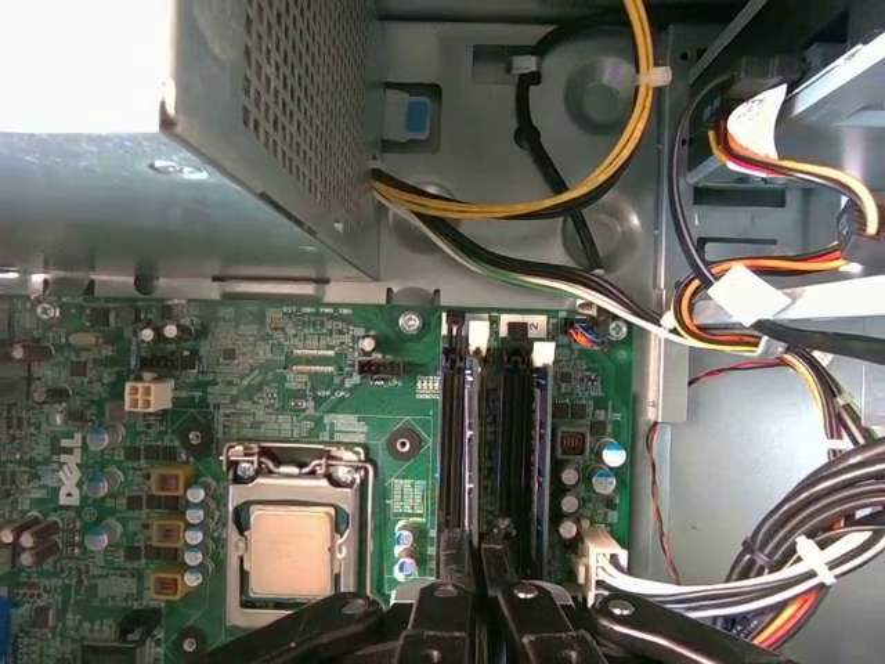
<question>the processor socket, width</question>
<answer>31 mm</answer>
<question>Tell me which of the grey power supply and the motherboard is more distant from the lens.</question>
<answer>the motherboard</answer>
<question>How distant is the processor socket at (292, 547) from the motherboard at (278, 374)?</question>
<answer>60 mm</answer>
